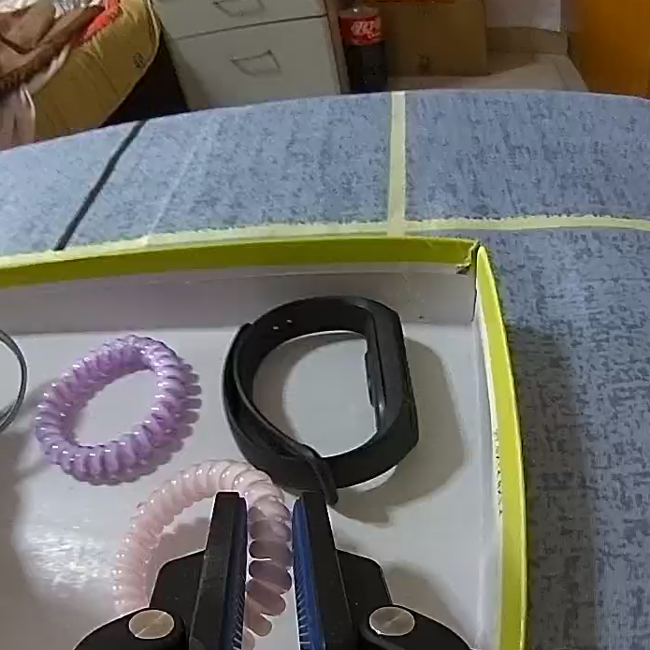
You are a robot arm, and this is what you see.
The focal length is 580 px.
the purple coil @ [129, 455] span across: 54 mm
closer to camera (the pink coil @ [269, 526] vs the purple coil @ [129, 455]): the pink coil
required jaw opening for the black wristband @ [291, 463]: 50 mm
